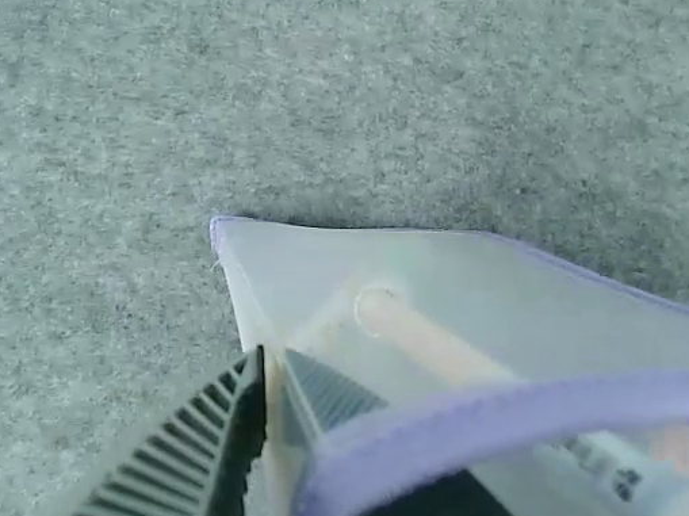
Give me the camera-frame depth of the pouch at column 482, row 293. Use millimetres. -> 266 millimetres
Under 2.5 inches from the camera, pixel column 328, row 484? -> no
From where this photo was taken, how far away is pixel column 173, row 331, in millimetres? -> 277 millimetres
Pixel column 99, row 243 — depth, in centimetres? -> 28.3 centimetres
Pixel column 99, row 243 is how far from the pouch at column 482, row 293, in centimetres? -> 17.6 centimetres
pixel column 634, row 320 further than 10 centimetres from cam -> yes
